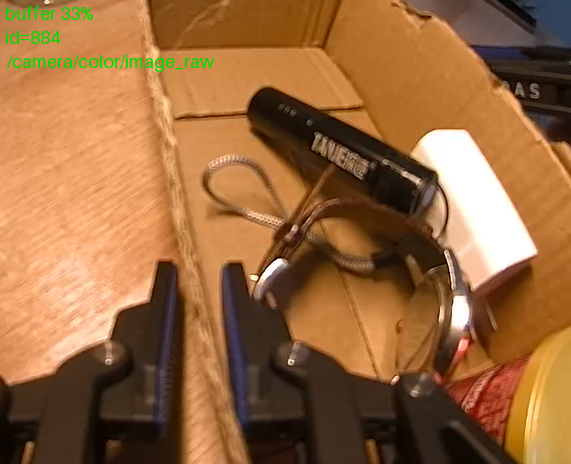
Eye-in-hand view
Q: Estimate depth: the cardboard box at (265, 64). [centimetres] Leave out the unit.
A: 20.8
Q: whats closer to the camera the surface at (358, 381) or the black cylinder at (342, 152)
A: surface at (358, 381)
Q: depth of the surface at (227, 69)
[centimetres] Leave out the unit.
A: 19.8
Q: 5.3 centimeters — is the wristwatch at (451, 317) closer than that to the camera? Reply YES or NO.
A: NO.
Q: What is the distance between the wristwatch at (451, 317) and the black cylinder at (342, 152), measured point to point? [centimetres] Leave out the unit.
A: 7.0
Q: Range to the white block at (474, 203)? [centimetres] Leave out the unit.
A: 12.9
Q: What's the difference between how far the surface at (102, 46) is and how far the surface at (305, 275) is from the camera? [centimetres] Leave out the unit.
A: 4.0
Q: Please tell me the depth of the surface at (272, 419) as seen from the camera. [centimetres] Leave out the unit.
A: 7.2
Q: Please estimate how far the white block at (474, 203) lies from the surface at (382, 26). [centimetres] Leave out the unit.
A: 10.9
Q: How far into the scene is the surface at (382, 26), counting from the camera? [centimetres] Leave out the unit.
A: 18.5
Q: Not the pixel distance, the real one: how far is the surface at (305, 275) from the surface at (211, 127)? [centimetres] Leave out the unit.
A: 7.8
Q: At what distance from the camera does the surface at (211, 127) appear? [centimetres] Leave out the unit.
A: 17.4
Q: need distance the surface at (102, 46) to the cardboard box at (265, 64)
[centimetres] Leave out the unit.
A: 9.1
